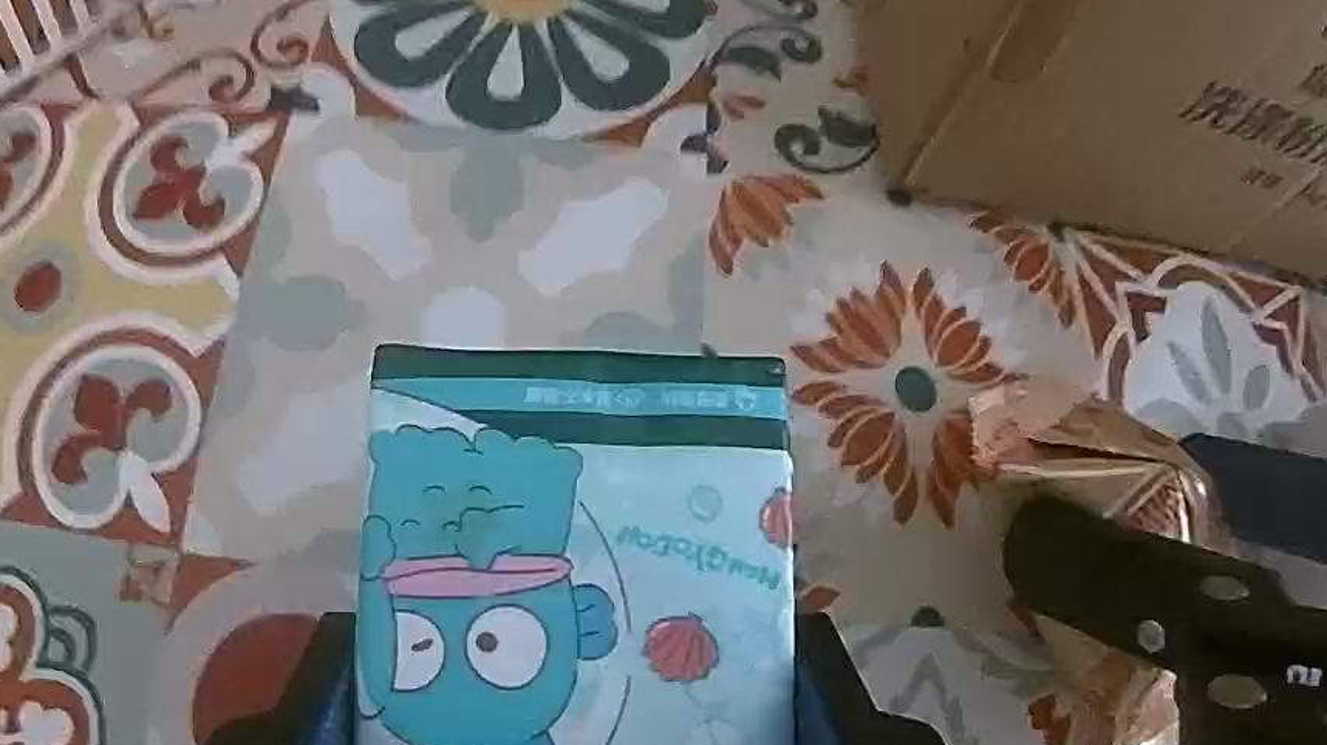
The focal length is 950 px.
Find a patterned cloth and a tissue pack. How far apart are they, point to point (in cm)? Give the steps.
Patterned cloth: at (44, 336), depth ≈ 17.5 cm
Tissue pack: at (577, 645), depth ≈ 10.4 cm
Difference across the image ≈ 11.7 cm
Depth difference = 17.5 - 10.4 = 7.1 cm
Distance = √(difference across the image² + depth difference²) = √(11.7² + 7.1²) = 13.7 cm
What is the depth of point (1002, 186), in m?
0.196
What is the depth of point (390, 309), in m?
0.185
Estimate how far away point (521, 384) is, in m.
0.113
